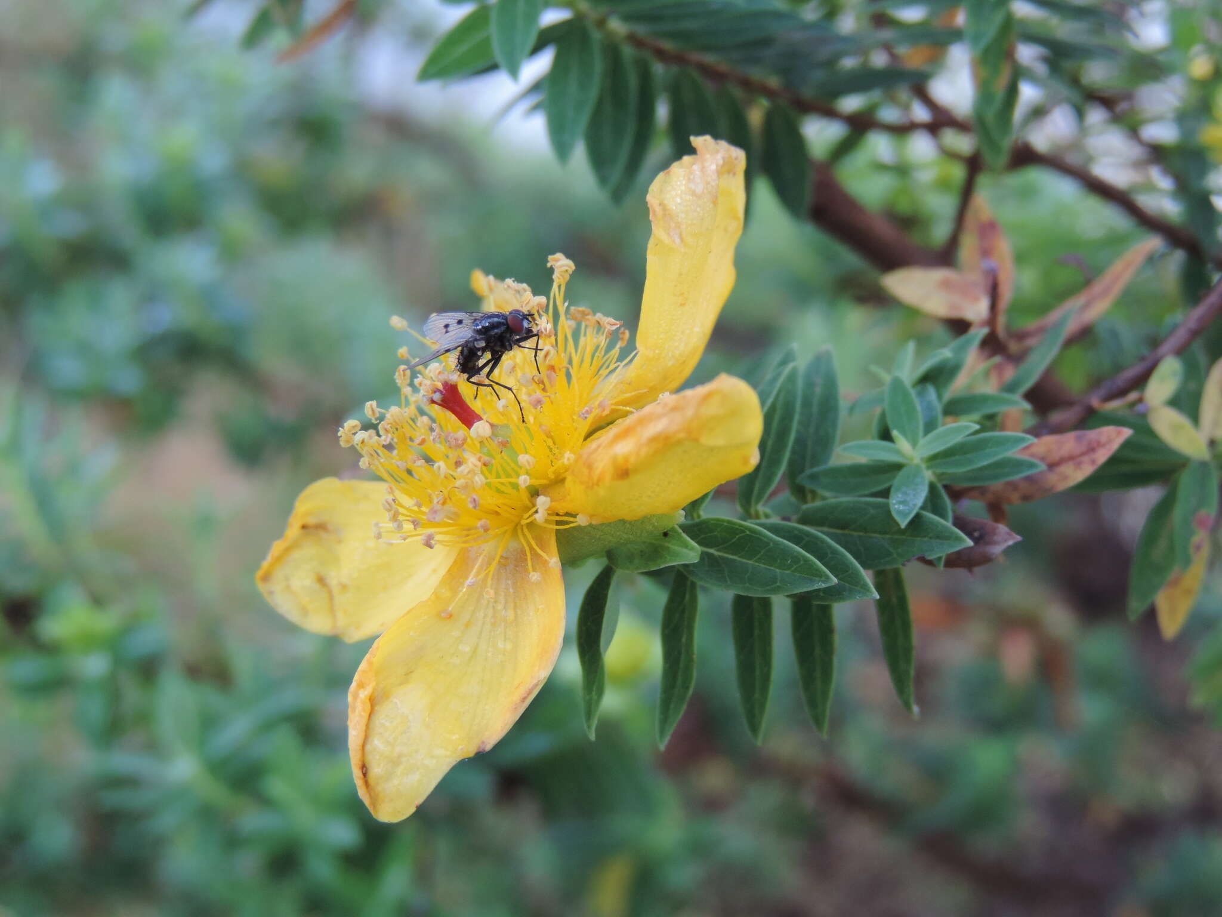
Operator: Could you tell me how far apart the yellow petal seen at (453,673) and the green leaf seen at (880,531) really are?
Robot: 2.8 cm.
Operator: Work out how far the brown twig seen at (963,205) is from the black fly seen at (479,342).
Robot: 4.1 cm.
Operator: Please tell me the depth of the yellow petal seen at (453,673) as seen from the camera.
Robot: 8.0 cm.
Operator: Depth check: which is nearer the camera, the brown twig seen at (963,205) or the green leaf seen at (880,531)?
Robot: The green leaf.
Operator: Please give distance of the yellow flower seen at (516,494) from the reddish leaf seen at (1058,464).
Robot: 3.5 cm.
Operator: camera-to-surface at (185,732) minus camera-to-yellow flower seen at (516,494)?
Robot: 4.1 cm.
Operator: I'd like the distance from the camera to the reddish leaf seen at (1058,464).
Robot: 7.8 cm.
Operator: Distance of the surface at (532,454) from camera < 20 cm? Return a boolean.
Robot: True
